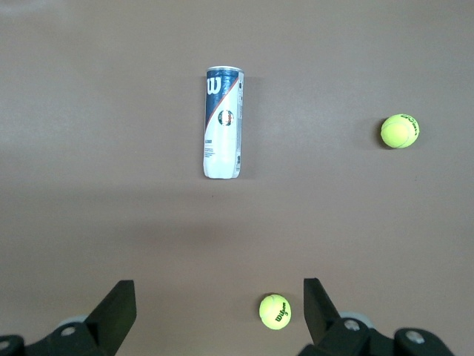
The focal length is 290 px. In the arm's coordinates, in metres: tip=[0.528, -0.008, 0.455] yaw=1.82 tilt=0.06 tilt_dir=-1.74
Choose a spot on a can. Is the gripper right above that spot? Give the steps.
Can: pixel (224, 90)
Where the gripper would land: (243, 187)
Gap right in the image ~ -0.031 m
Gap up in the image ~ 0.190 m
Image right, in the arm's axes = (cos(yaw), sin(yaw)) = (cos(1.82), sin(1.82)) = (-0.247, 0.969)
Image up, in the arm's axes = (-sin(yaw), cos(yaw)) = (-0.969, -0.247)
Move = gap right * image right + gap up * image up = -0.031 * (-0.247, 0.969) + 0.190 * (-0.969, -0.247) = (-0.176, -0.077) m
Target = tip + move = (0.528, -0.008) + (-0.176, -0.077) = (0.352, -0.085) m
Distance to move = sqrt((-0.176)**2 + (-0.077)**2) = 0.192 m
Lined up (within 0.02 m)? 0.192 >= 0.02, so no
